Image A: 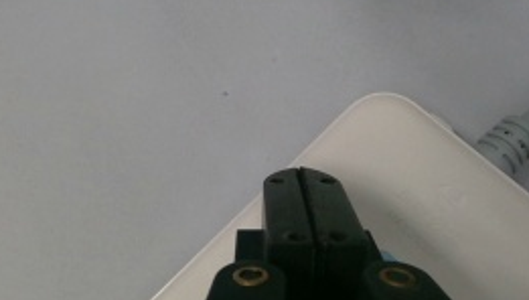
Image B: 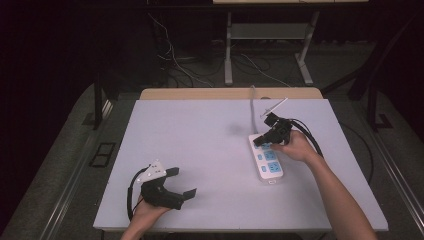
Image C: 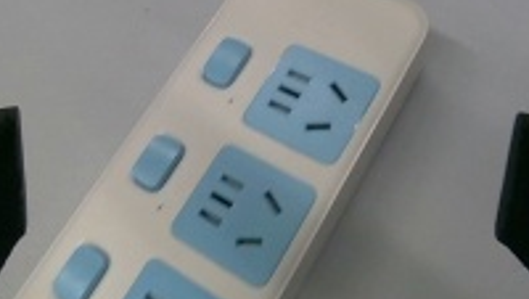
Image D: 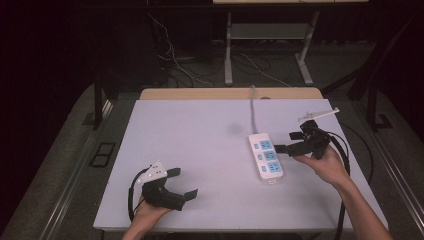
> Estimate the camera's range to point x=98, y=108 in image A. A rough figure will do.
174 mm
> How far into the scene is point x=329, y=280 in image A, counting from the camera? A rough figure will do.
73 mm
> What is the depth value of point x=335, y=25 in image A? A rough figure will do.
160 mm
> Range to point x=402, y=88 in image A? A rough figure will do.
146 mm
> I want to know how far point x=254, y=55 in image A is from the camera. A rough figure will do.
164 mm
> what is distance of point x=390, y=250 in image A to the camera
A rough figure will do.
105 mm
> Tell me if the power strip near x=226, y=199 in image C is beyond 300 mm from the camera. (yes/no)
No
